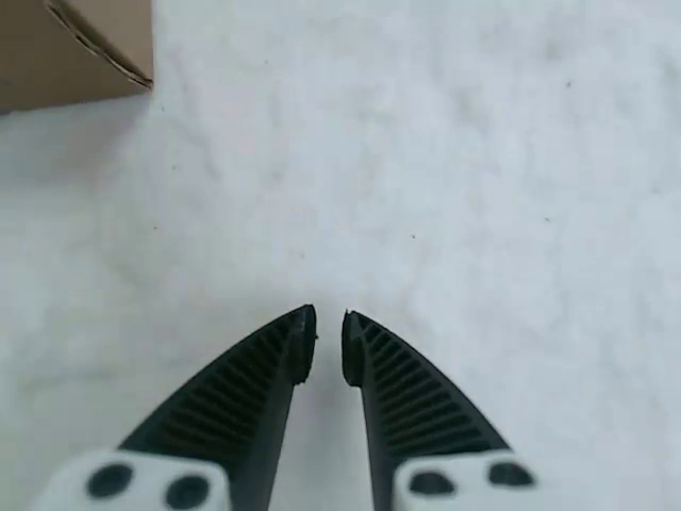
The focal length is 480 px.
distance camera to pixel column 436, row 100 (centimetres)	18
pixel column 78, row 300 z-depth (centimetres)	18
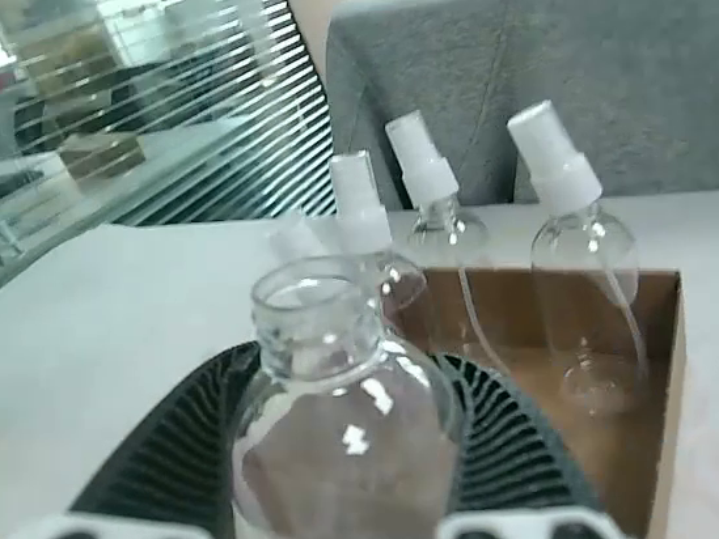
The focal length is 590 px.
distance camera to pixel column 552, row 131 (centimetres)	21
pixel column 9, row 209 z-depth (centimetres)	77
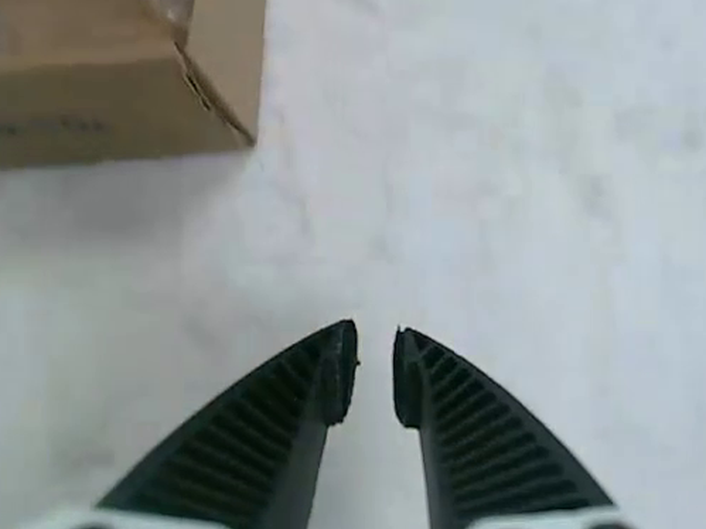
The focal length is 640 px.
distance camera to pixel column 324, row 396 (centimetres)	12
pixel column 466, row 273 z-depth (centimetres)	19
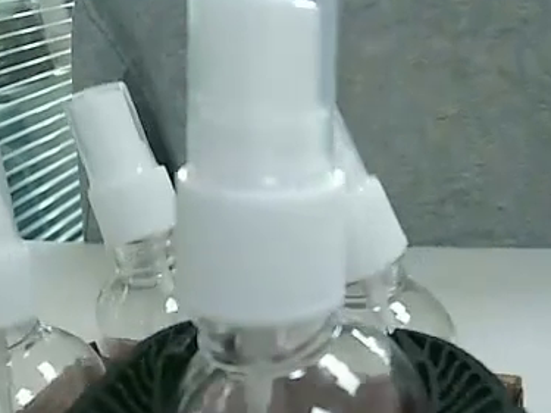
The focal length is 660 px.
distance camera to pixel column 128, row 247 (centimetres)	18
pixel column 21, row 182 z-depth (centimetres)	104
